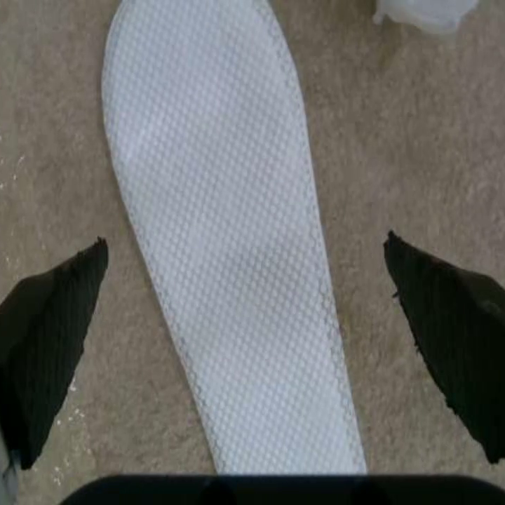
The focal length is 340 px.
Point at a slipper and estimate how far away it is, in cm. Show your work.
Pixel: (220, 211)
Edges: (142, 254), (320, 223)
Apparent size = √((320 − 142)² + (254 − 223)²) = 181 px
Real size ≈ 10.6 cm
Distance from the camera = focal length × real size / apparent size = 340 × 10.6 / 181 = 19.9 cm
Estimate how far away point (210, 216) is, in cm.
20.2
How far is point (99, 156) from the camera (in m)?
0.208
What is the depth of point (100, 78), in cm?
20.5
